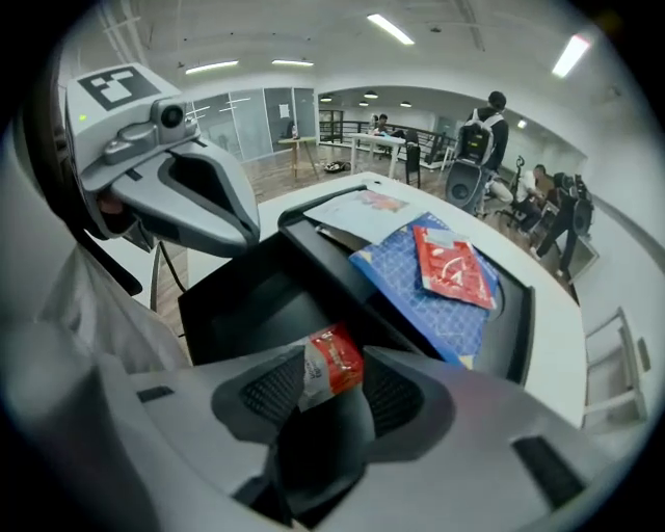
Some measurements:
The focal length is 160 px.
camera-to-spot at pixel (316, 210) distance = 16 centimetres
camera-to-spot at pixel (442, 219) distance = 30 centimetres
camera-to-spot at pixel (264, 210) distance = 32 centimetres
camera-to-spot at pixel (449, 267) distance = 9 centimetres
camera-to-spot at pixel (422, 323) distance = 8 centimetres
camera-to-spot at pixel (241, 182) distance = 10 centimetres
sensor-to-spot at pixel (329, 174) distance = 264 centimetres
